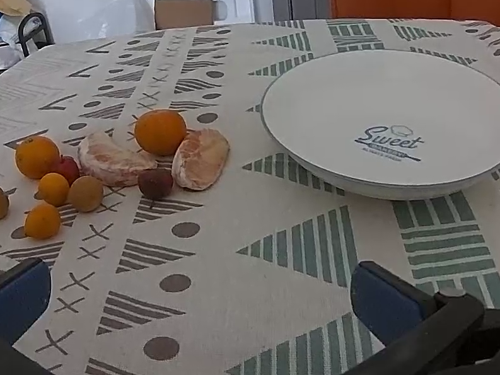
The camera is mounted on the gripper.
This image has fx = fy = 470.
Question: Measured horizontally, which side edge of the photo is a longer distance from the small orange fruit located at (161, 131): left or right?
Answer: right

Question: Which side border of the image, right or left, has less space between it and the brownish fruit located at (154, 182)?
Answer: left

